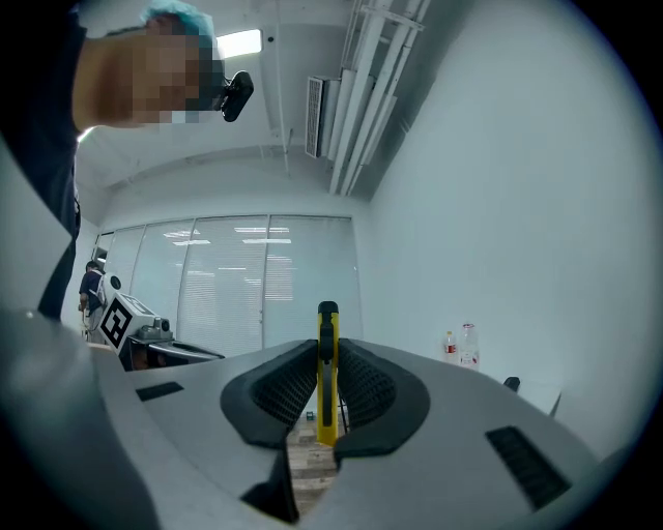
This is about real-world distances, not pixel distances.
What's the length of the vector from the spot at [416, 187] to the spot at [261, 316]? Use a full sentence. From the spot at [416, 187] to the spot at [261, 316] it is 2009 millimeters.
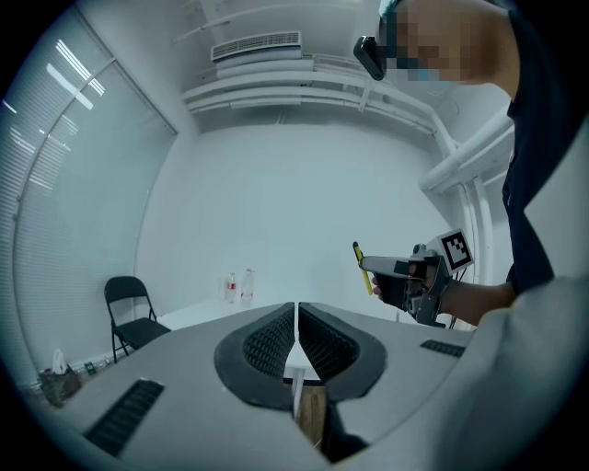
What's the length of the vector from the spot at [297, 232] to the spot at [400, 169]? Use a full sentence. From the spot at [297, 232] to the spot at [400, 169] it is 1383 millimeters.
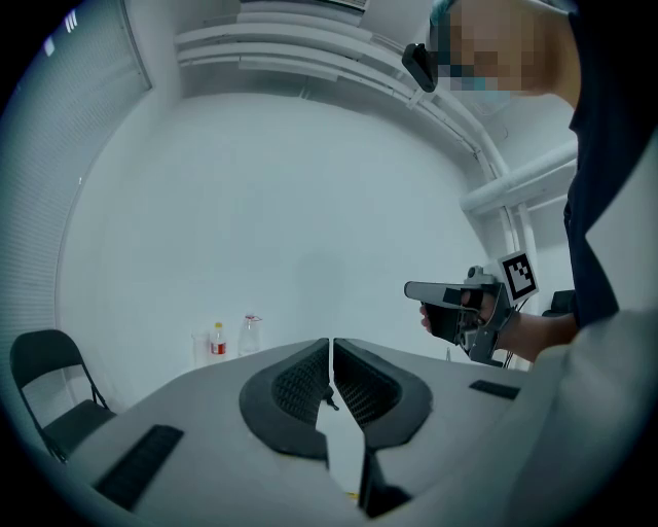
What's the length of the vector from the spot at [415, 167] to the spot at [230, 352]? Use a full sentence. From the spot at [415, 167] to the spot at [230, 352] it is 1800 millimeters.
